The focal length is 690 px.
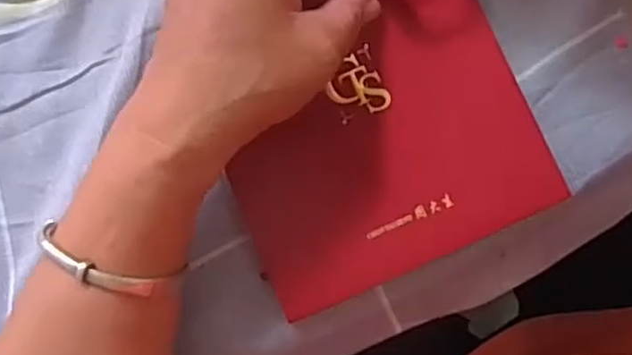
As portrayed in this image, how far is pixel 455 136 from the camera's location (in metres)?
0.314

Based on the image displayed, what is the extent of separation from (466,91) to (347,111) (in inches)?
2.20

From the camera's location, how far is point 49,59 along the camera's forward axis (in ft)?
1.143

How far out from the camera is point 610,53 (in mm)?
322

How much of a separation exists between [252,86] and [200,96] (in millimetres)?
20

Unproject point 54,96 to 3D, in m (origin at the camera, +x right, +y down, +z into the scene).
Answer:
(-0.128, -0.040, 0.348)

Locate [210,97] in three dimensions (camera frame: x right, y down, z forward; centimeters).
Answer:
(-3.9, -3.0, 26.1)

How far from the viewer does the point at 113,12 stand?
0.349 metres

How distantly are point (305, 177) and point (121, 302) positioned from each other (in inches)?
3.78

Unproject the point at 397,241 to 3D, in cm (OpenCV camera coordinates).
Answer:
(3.7, 2.9, 31.2)

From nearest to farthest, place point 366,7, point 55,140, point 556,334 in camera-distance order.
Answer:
point 366,7
point 55,140
point 556,334

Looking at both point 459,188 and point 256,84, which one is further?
point 459,188

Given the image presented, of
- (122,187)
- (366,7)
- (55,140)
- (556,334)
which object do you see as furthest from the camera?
(556,334)

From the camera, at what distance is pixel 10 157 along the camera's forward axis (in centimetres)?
34.8

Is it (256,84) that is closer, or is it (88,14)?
(256,84)

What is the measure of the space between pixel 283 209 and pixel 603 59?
0.168m

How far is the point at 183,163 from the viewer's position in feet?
0.864

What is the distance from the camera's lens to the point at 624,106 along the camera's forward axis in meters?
0.318

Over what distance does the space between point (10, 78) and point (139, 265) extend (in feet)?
0.460

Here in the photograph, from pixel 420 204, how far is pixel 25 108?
0.652 ft

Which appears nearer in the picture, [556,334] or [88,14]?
[88,14]

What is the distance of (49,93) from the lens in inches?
13.69

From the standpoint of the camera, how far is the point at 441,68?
0.316m
